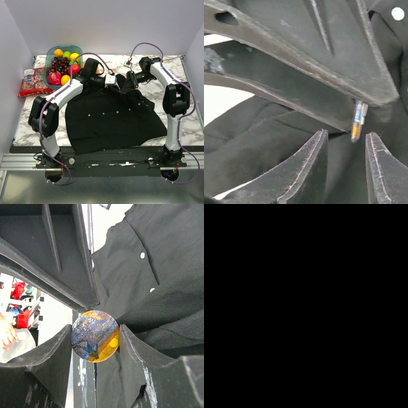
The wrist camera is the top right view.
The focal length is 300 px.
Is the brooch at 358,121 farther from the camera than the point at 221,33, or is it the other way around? The brooch at 358,121
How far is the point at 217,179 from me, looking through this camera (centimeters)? 26.5 cm
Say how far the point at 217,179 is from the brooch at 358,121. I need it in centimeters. 15.0 cm
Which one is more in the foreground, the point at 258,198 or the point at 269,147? The point at 258,198
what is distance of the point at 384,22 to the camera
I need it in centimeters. 26.9 cm
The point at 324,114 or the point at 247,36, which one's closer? The point at 247,36
